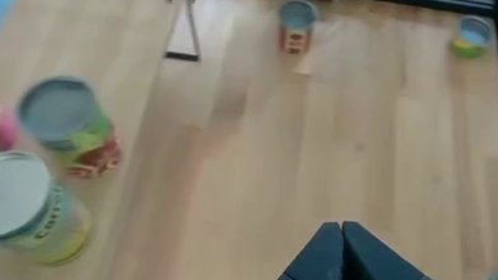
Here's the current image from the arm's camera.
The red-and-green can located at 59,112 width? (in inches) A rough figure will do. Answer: 2
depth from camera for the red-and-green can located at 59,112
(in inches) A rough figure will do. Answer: 14
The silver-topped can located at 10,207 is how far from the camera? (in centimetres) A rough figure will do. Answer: 30
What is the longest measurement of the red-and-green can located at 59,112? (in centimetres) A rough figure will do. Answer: 10
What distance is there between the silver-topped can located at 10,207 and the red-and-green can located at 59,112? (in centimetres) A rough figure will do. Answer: 10
